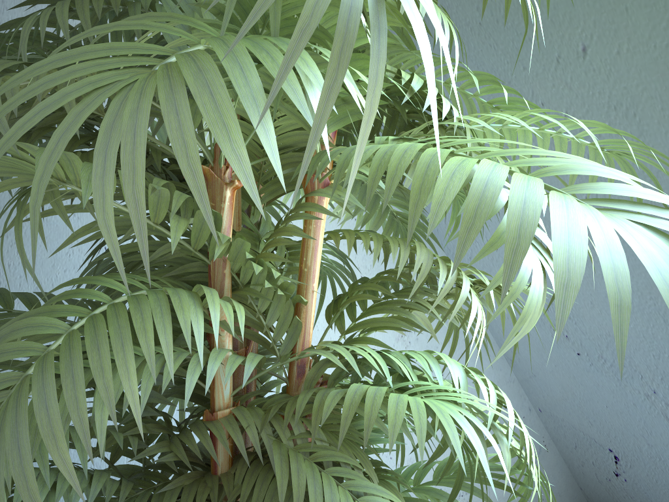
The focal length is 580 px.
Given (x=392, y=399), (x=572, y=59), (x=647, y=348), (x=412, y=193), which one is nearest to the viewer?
(x=412, y=193)

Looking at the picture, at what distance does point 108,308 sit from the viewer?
471 mm

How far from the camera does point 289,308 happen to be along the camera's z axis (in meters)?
0.62

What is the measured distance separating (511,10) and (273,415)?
3.43 feet

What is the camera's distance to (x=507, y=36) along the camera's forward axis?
1287 millimetres

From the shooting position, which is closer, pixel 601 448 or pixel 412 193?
pixel 412 193

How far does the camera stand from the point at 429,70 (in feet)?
0.73

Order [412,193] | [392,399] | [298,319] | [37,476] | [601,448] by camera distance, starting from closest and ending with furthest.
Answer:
[412,193] → [392,399] → [298,319] → [37,476] → [601,448]

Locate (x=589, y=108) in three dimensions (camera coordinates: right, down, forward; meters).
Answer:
(0.54, -0.30, 1.23)

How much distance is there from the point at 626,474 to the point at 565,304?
2172mm

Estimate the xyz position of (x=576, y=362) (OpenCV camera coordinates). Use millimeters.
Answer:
(779, 359, 1865)

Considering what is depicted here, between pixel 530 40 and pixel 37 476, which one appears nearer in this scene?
pixel 37 476

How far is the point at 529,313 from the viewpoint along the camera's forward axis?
41cm

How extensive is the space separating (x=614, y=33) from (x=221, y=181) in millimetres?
881

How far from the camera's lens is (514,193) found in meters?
0.30

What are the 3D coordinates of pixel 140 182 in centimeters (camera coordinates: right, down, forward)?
(-8, -3, 24)

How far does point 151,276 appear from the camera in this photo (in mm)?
552

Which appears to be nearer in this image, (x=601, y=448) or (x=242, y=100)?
(x=242, y=100)

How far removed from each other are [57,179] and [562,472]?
7.99 ft

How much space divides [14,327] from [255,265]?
0.69ft

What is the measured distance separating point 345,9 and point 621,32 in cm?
106

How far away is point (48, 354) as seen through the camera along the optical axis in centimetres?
43

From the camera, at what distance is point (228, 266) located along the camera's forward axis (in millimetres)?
608
